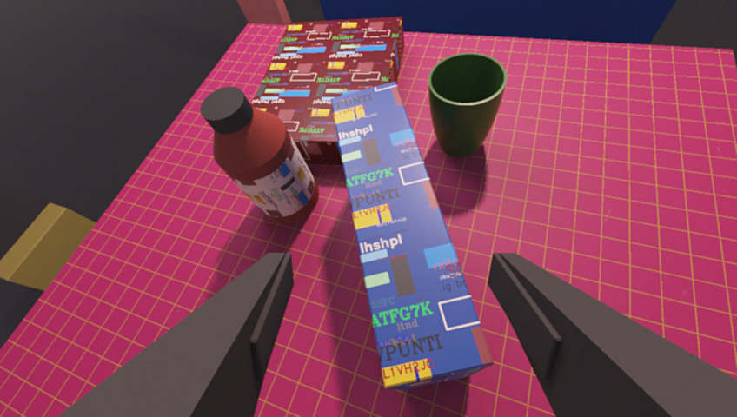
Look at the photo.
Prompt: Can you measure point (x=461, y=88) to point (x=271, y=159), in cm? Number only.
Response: 17.8

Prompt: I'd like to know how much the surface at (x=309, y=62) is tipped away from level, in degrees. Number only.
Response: 0

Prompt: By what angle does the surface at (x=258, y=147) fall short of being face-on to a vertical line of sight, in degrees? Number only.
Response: 57

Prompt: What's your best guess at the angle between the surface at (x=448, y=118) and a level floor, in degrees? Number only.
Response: 88

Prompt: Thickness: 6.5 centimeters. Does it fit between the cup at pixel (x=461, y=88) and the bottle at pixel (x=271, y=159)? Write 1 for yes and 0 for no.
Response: 1

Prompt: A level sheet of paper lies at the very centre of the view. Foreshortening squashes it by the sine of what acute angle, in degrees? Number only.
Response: 59

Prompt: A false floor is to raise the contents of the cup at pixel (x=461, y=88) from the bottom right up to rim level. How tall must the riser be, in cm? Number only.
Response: 7.1

